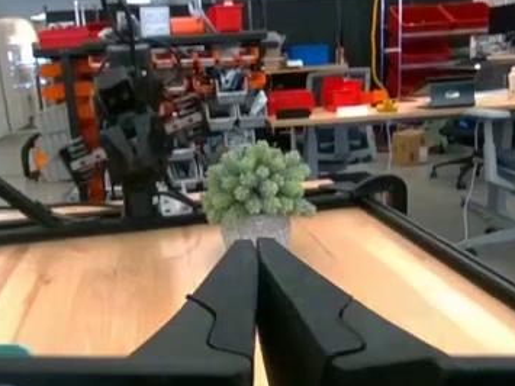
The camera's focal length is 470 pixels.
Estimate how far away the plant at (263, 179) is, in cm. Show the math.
Real size: about 12.7 cm
Opposite edges: (207, 187), (308, 174)
Size in pixels = sqrt((308 - 207)^2 + (187 - 174)^2) = 102 px
Distance = focal length * real size / size in pixels = 470 * 12.7 / 102 = 58.5 cm
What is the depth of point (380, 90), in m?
2.534
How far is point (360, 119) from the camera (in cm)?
227.7
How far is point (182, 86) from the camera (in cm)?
217.0
